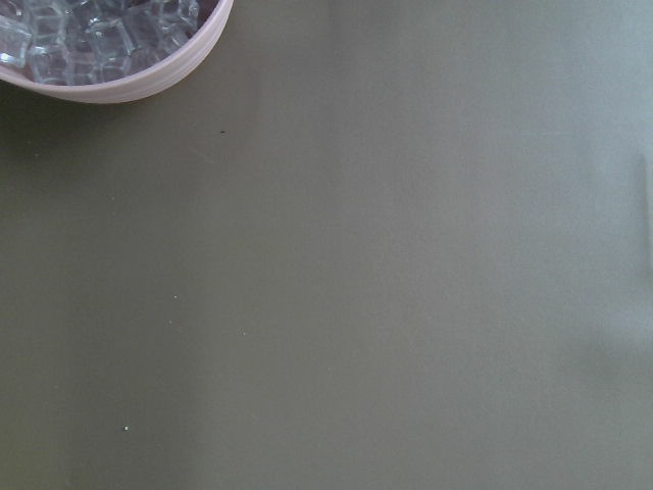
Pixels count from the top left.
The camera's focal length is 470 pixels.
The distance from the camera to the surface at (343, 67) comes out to 15.2 in.
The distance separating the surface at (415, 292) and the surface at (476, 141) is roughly 5.3 in.
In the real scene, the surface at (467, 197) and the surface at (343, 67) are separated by 5.8 in, point to point.
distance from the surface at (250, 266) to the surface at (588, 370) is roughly 11.2 in
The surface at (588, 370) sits 15.0 in from the camera.
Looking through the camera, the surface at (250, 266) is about 14.5 in away.
